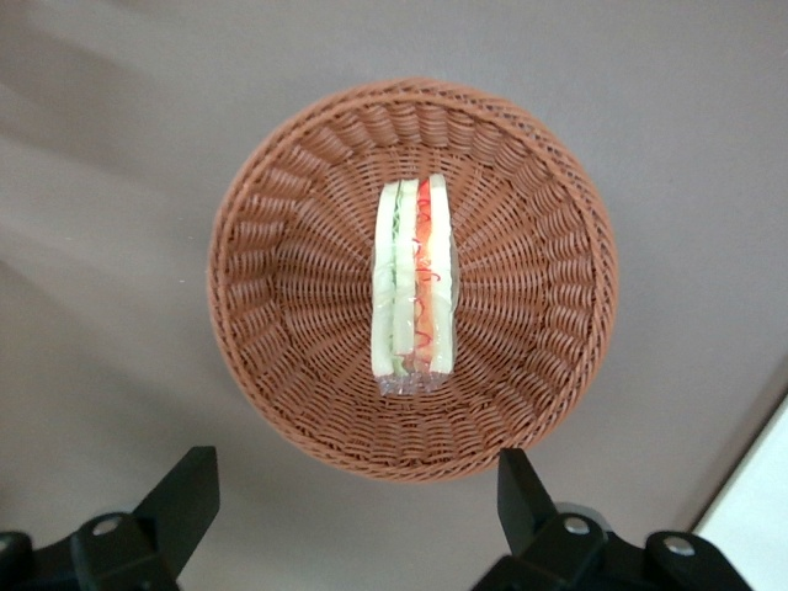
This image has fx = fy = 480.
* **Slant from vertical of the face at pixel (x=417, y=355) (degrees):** 62 degrees
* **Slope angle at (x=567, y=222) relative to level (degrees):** 63 degrees
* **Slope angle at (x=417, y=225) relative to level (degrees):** 42 degrees
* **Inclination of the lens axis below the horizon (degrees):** 78 degrees
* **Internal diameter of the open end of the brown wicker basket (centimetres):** 27 centimeters
